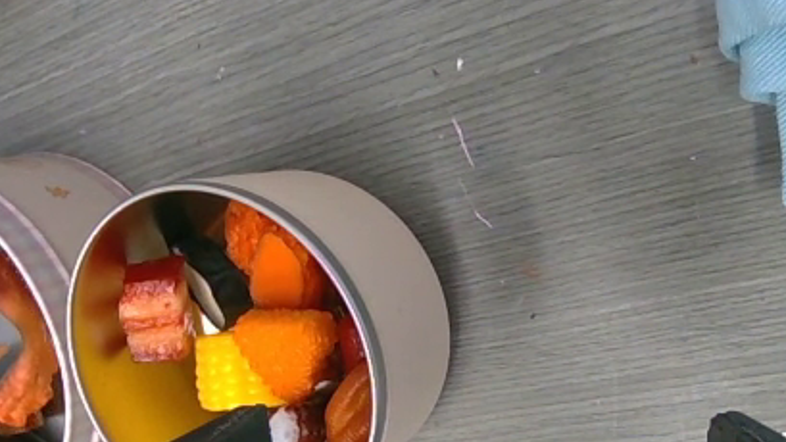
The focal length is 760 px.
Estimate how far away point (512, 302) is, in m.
0.258
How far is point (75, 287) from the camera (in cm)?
23.4
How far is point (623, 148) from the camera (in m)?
0.233
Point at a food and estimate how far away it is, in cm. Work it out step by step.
Position in the image: (154, 306)
Edge pixels: (147, 261), (162, 360)
Size in pixels = √((162 - 147)² + (360 - 261)²) = 100 px
Actual size ≈ 3.4 cm
Distance from the camera = focal length × actual size / size in pixels = 760 × 3.4 / 100 = 25.8 cm
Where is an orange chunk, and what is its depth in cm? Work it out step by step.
Position in the image: (287, 346)
Edge pixels: (257, 309), (321, 373)
Size in pixels = √((321 - 257)² + (373 - 309)²) = 91 px
Actual size ≈ 3.0 cm
Distance from the camera = focal length × actual size / size in pixels = 760 × 3.0 / 91 = 25.1 cm
